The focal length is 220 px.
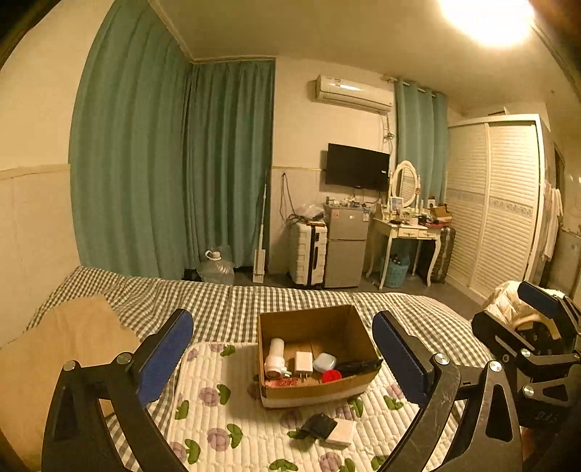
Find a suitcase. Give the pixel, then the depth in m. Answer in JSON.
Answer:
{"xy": [307, 252], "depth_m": 2.020}

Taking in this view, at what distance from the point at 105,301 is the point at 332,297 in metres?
0.644

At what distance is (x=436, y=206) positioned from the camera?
212.9cm

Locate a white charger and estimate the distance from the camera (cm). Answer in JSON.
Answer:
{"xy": [303, 362], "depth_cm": 44.5}

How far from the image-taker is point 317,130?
2098 mm

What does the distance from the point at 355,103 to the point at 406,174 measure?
38.73 inches

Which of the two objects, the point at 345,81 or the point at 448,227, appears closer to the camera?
the point at 345,81

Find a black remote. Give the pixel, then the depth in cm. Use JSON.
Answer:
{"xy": [358, 367], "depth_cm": 36.2}

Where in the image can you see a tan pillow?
(55, 349)

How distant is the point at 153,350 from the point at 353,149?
7.975 ft

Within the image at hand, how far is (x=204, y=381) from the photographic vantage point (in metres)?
0.388

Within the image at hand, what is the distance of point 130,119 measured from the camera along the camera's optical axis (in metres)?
0.991

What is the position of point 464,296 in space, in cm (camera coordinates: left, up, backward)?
(-209.7, -54.8, -187.3)

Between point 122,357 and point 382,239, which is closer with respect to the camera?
point 122,357

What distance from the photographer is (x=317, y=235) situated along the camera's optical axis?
1.974 meters

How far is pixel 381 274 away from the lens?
2.202m

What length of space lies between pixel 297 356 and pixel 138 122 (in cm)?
159.3

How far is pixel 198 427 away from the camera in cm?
28.2

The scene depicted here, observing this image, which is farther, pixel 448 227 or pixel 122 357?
pixel 448 227

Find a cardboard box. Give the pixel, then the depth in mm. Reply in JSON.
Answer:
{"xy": [354, 387], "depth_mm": 345}

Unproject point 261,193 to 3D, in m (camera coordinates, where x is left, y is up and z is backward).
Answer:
(0.212, 0.589, -2.320)

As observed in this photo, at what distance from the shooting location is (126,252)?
1.199 meters

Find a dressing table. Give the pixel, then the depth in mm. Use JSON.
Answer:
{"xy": [407, 232], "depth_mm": 1984}
